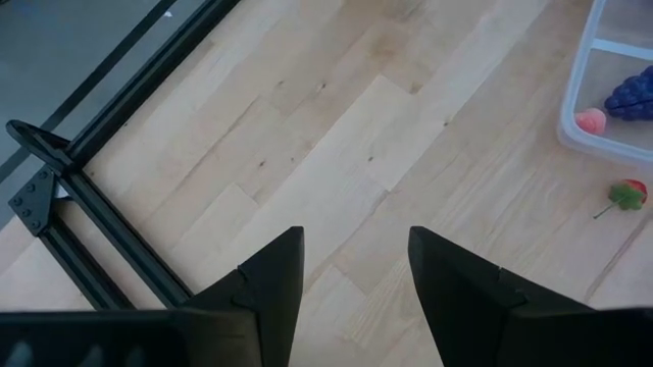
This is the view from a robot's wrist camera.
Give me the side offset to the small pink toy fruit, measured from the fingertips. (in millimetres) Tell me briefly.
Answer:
Around 222 mm to the right.
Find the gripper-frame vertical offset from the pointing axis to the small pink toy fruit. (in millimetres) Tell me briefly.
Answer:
About 12 mm up.
